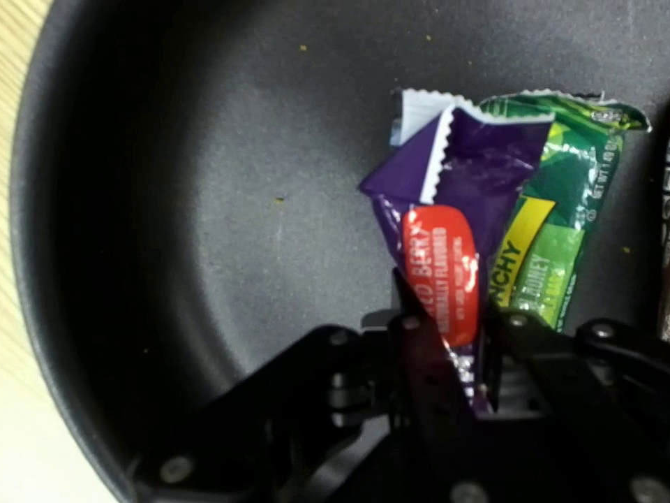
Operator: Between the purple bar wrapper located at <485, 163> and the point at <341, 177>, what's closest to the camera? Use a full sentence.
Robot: Weighing the purple bar wrapper located at <485, 163> against the point at <341, 177> for camera distance, the nearer is the purple bar wrapper located at <485, 163>.
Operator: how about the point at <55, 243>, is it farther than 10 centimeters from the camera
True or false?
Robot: true
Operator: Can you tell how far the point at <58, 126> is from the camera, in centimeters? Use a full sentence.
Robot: The distance between the lens and the point at <58, 126> is 13.7 centimeters.
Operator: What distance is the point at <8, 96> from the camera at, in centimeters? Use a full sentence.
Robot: From the lens, the point at <8, 96> is about 19.8 centimeters away.
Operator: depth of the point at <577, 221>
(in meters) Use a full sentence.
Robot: Along the camera's viewing axis, the point at <577, 221> is 0.154 meters out.
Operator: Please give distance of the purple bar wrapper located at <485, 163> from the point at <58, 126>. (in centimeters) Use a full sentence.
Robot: The distance from the purple bar wrapper located at <485, 163> to the point at <58, 126> is 11.5 centimeters.
